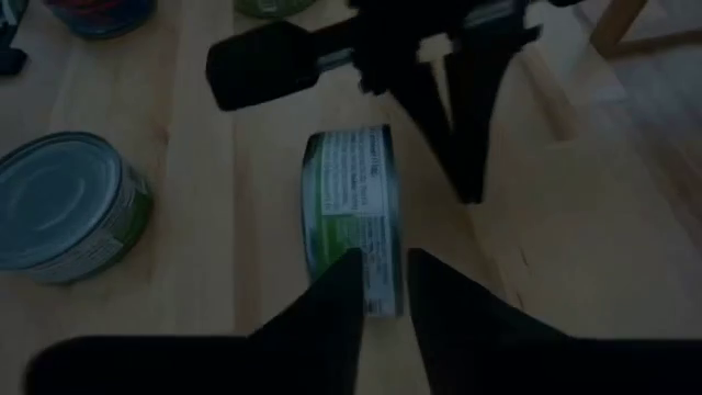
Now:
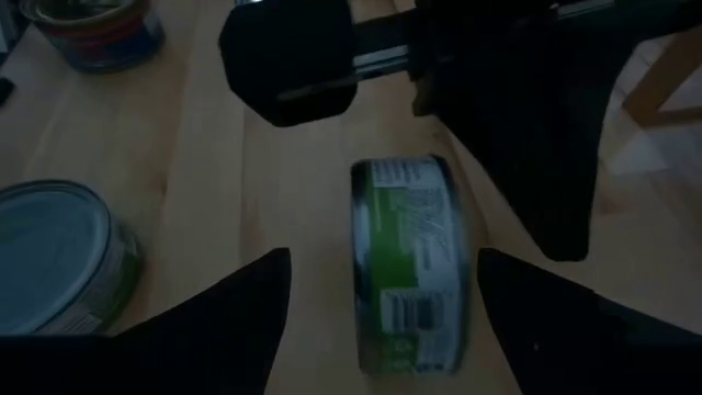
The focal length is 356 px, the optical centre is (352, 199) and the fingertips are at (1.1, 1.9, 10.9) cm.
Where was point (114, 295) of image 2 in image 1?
[131, 224]
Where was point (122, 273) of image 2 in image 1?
[135, 206]
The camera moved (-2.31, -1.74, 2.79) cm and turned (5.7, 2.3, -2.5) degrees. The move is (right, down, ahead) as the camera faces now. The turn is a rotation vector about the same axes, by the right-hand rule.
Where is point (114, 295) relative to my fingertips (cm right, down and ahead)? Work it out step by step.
Same point in image 1: (131, 224)
Lens distortion: small
Corrected for the turn = (131, 224) rotated by (-5.7, -2.3, 2.5) degrees = (106, 251)
Shift in y = 251 - 295 = -44 px
Pixels from centre = 251 - 199 = 52 px
Depth = (focal length · move down - pixels from centre · move ahead) / shift = (356 · (-1.74) - 52 · 2.79) / (-44) = (-619.44 - 145.08) / (-44) = -764.52 / (-44) = 17.4 cm
Right of the camera ≈ -11.8 cm
Down from the camera ≈ 4.7 cm
From the fingertips = (right, down, depth) - fingertips = (-11.8, 4.7, 17.4) - (1.1, 1.9, 10.9) = (-12.9, 2.8, 6.5) cm
Would the fingertips close on that exact spot? no
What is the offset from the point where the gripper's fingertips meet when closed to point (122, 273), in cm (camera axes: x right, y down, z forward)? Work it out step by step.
Same point in image 1: (135, 206)
Lens distortion: small
Corrected for the turn = (135, 206) rotated by (-5.7, -2.3, 2.5) degrees = (113, 232)
Shift in y = 232 - 273 = -41 px
Pixels from centre = 232 - 199 = 33 px
Depth = (focal length · move down - pixels from centre · move ahead) / shift = (356 · (-1.74) - 33 · 2.79) / (-41) = (-619.44 - 92.07) / (-41) = -711.51 / (-41) = 17.4 cm
Right of the camera ≈ -11.5 cm
Down from the camera ≈ 3.6 cm
From the fingertips = (right, down, depth) - fingertips = (-11.5, 3.6, 17.4) - (1.1, 1.9, 10.9) = (-12.6, 1.7, 6.5) cm
Would the fingertips close on that exact spot? no
